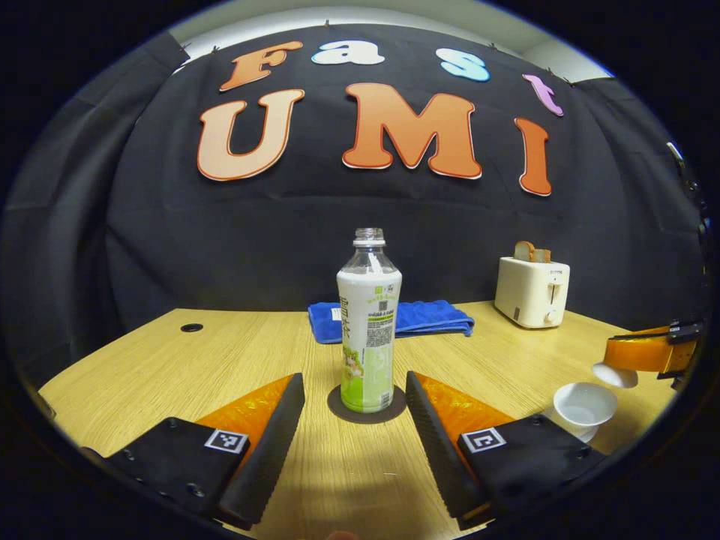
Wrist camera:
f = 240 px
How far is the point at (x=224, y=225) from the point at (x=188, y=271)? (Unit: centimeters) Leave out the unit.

17.5

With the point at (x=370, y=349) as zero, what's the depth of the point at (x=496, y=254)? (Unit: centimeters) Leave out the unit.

37.8

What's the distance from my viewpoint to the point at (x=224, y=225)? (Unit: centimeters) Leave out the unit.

51.4

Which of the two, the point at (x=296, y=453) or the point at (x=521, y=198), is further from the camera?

point at (x=521, y=198)

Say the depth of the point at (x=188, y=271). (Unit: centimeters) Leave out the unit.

51.7

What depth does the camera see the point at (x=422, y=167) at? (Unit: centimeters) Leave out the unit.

52.4

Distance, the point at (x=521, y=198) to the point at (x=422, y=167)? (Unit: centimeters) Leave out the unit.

29.8

